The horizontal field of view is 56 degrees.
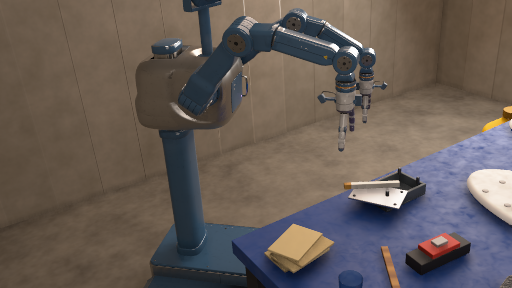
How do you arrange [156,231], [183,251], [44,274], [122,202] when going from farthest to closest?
[122,202] > [156,231] > [44,274] > [183,251]

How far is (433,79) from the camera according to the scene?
4.75 meters

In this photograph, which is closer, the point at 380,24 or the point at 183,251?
the point at 183,251

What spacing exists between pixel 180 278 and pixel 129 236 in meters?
0.78

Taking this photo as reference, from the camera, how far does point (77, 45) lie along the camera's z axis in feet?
9.44

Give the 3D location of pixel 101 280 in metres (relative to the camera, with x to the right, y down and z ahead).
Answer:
(-0.794, 0.702, 2.502)

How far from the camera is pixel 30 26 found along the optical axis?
2.71 m

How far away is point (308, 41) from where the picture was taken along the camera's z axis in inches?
53.70

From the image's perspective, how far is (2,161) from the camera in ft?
9.43

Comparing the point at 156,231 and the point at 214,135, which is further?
the point at 214,135

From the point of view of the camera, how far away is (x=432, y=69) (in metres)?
4.69

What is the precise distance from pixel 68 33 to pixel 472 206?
2.35m

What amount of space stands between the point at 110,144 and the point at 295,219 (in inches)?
77.98

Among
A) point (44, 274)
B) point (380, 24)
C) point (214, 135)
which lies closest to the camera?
point (44, 274)

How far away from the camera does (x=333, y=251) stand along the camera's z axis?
4.597 feet

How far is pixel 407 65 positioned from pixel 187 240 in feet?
10.14

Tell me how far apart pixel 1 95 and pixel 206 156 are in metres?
1.44

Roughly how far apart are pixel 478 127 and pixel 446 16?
1230 millimetres

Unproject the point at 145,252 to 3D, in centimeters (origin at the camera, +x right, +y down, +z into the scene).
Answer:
(-61.0, 59.9, 268.5)

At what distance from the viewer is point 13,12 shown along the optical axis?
2.64m

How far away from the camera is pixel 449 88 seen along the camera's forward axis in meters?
4.61

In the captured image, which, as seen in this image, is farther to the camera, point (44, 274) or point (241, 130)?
point (241, 130)

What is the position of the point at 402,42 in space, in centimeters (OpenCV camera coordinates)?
(130.7, -90.5, 434.0)
